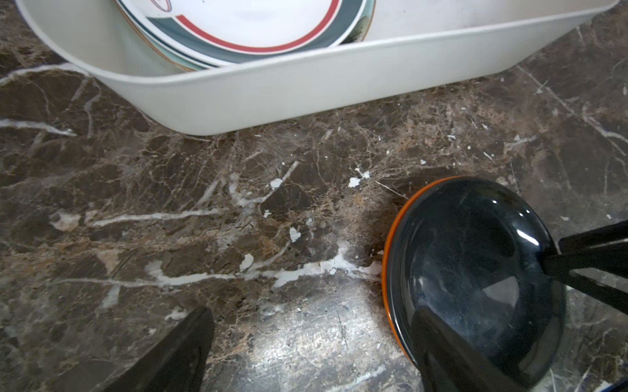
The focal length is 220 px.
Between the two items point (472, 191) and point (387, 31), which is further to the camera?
point (387, 31)

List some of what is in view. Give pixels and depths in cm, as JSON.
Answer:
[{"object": "white plastic bin", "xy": [306, 91], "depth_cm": 13.4}]

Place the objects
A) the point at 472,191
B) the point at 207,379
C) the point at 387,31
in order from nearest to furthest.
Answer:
the point at 207,379 → the point at 472,191 → the point at 387,31

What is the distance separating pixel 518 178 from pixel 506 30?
13.9 cm

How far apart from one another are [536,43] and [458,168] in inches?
3.82

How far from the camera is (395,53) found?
0.12m

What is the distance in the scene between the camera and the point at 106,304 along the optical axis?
5.60 inches

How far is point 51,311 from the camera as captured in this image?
137 mm

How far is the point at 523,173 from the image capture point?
21.3 centimetres

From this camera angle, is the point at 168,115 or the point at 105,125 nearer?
the point at 168,115

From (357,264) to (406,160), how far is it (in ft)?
0.31

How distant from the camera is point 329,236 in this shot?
17.3cm

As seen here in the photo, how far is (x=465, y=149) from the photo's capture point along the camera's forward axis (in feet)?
0.68

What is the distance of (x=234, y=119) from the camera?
14.0 cm

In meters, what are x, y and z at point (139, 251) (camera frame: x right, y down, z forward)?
(-0.117, 0.035, 0.149)

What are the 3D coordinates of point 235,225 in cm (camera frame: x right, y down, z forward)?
(-5.6, 2.1, 16.2)

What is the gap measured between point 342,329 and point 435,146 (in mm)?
166

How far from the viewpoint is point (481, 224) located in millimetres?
181
